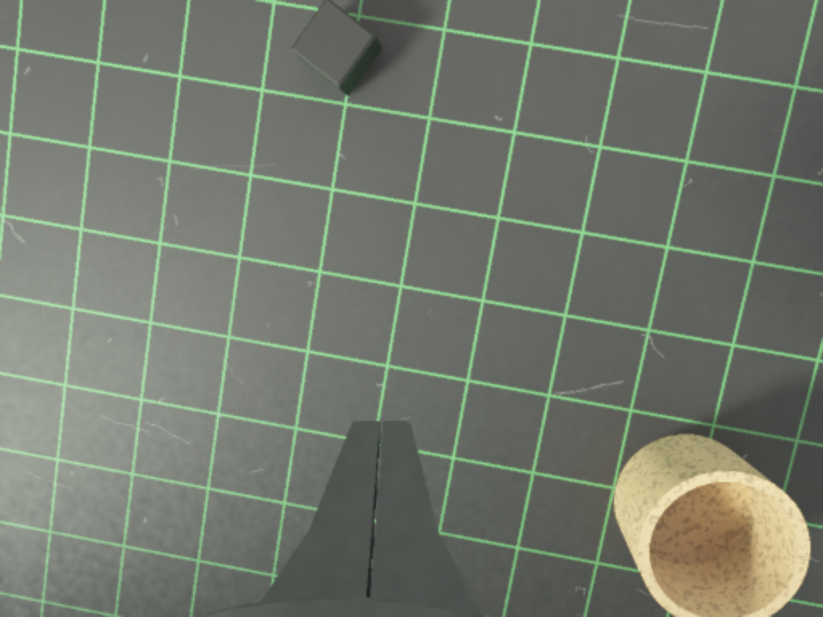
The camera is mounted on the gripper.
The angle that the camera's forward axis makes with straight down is 9 degrees.
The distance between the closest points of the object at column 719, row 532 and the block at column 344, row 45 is 0.175 meters.
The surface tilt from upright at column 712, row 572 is 1 degree.
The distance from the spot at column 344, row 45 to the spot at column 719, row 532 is 0.227 meters.
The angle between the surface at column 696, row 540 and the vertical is 90 degrees.
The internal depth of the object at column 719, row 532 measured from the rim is 0.036 meters.
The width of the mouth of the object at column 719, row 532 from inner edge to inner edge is 0.048 meters.
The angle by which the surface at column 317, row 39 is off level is 0 degrees.
